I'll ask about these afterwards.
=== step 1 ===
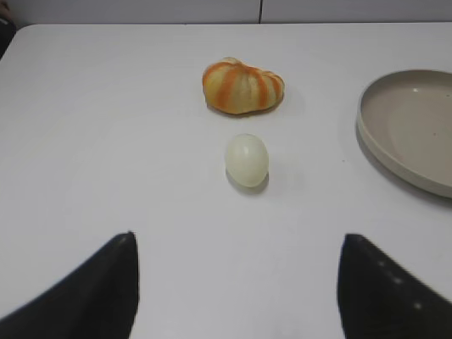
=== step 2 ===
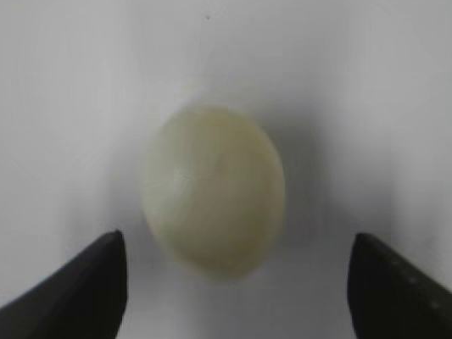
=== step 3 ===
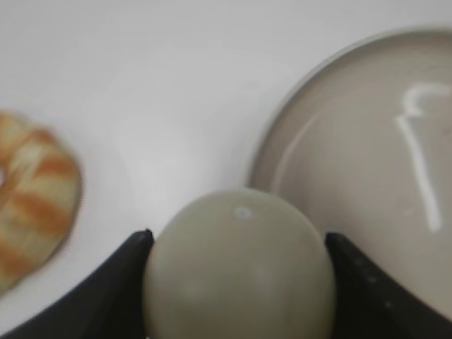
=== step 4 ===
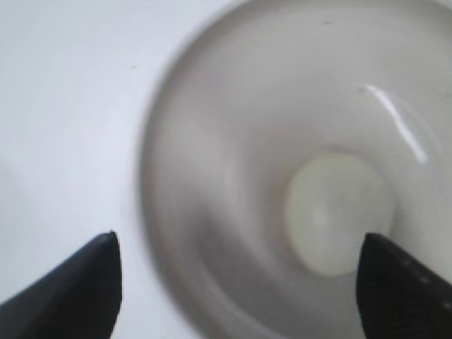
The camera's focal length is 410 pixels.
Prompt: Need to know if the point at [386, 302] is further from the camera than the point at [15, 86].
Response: no

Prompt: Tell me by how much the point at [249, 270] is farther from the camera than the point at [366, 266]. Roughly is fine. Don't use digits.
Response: eleven centimetres

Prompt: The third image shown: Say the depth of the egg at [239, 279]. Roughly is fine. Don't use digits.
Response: ten centimetres

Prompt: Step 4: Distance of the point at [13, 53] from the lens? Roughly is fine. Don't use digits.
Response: twenty-three centimetres

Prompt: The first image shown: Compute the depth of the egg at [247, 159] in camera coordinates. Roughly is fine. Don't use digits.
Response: forty-three centimetres

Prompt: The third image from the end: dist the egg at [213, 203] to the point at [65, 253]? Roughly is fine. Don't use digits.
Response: eight centimetres

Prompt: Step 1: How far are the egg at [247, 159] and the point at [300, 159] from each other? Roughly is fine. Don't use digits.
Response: nine centimetres

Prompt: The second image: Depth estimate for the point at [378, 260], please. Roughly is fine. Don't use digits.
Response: ten centimetres

